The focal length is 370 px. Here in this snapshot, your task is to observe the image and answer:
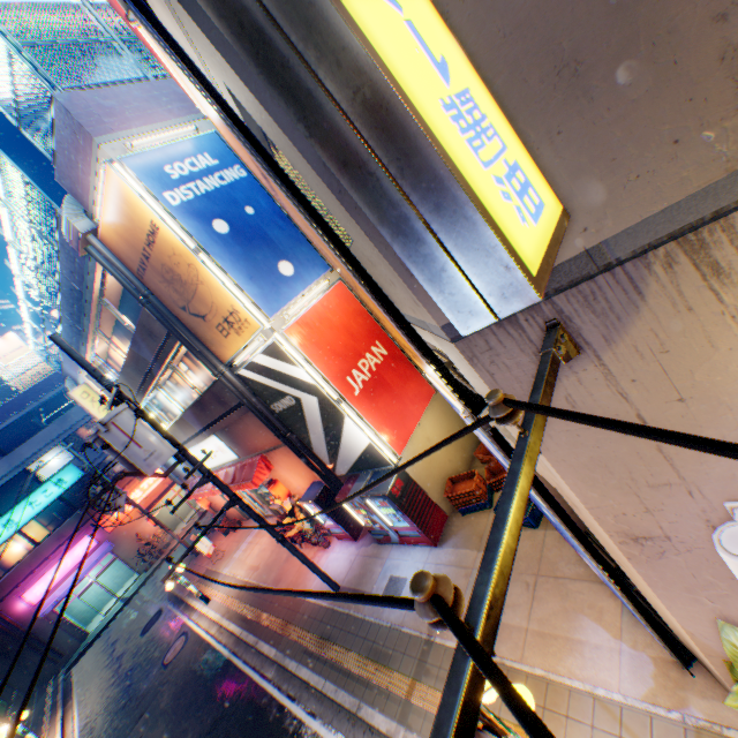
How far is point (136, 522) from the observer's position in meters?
29.1

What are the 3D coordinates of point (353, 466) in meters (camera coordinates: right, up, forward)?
(-0.44, -2.75, 10.40)

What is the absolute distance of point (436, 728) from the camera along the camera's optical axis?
3.44 feet

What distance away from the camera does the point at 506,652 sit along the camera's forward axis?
641cm

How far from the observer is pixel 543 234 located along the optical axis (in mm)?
1635

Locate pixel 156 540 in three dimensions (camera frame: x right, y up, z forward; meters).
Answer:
(-16.66, -13.41, 28.89)

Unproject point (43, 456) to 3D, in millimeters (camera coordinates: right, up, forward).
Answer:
(-23712, -6337, 26859)

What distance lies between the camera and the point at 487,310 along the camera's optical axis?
1.53m

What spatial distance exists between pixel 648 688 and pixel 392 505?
537 centimetres

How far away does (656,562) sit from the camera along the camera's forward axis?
3301 millimetres

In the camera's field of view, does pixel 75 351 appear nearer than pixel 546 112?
No

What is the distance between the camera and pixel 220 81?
311 cm

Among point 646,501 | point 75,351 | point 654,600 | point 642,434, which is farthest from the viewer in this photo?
point 75,351

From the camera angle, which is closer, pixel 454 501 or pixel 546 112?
pixel 546 112

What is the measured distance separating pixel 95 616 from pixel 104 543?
616cm

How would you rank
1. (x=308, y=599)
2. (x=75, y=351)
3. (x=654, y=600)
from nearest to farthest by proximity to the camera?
(x=654, y=600)
(x=75, y=351)
(x=308, y=599)

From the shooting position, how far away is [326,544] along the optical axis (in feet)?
42.4

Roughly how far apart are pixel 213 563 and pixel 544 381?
22064mm

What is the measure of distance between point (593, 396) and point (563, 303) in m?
0.75

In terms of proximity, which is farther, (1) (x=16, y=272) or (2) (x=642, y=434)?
(1) (x=16, y=272)

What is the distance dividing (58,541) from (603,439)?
35.0 meters

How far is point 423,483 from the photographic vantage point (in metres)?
9.79

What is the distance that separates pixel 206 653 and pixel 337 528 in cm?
716
